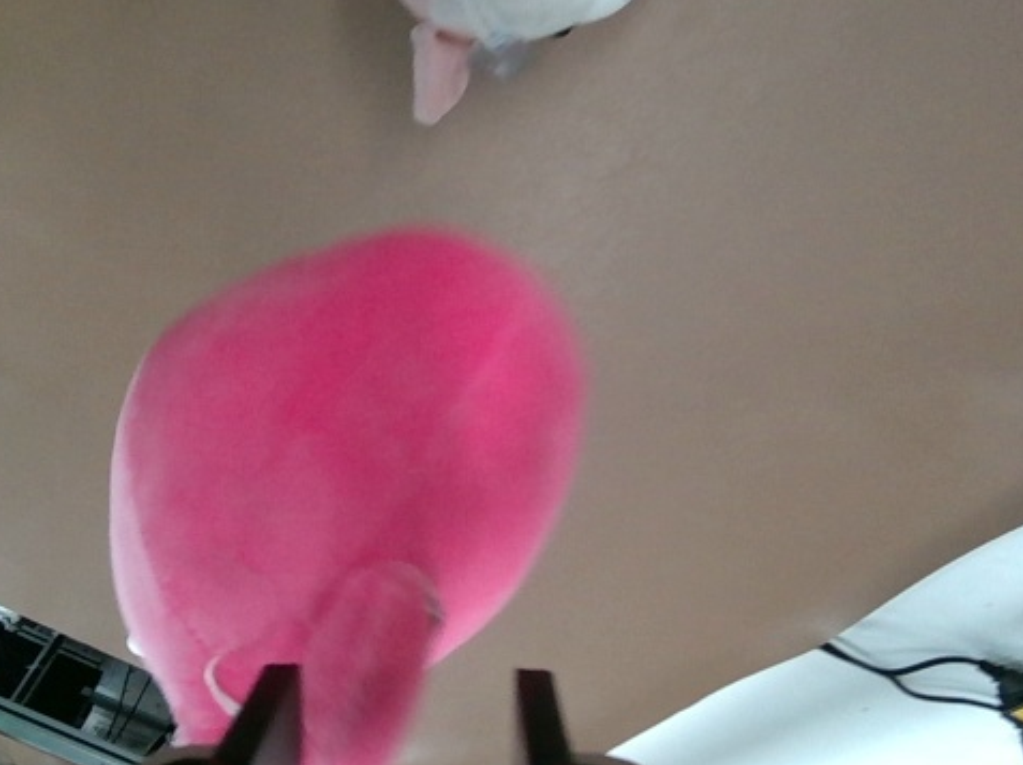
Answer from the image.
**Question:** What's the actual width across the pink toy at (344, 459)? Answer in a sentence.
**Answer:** In reality, the pink toy at (344, 459) is 0.119 m wide.

